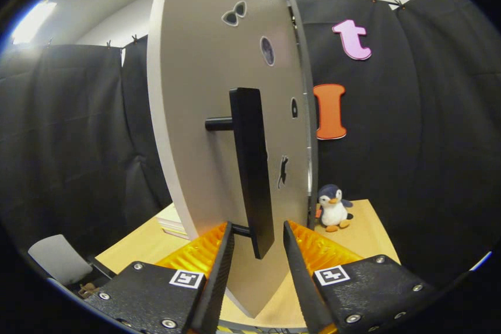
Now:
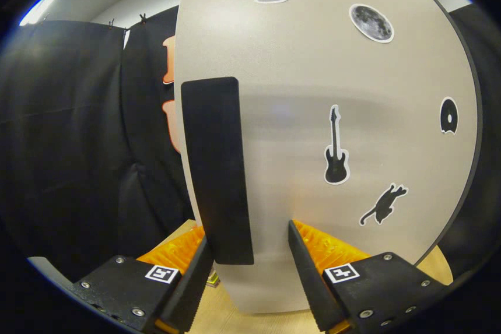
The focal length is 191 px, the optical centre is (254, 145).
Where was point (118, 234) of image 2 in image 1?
[124, 214]
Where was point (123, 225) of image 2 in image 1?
[129, 206]
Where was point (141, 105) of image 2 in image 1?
[140, 110]
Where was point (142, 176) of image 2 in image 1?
[144, 166]
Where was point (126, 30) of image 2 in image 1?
[122, 49]
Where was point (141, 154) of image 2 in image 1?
[142, 148]
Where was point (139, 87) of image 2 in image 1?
[138, 95]
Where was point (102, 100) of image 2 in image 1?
[109, 108]
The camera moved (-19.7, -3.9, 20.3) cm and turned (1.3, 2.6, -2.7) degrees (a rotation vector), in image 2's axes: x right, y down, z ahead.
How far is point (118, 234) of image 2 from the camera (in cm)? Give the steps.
In image 1: (124, 214)
Lens distortion: too large to triangulate
Depth by eye ≈ 70.8 cm
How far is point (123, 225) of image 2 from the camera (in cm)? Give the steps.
In image 1: (129, 206)
Lens distortion: too large to triangulate
Depth by eye ≈ 74.5 cm
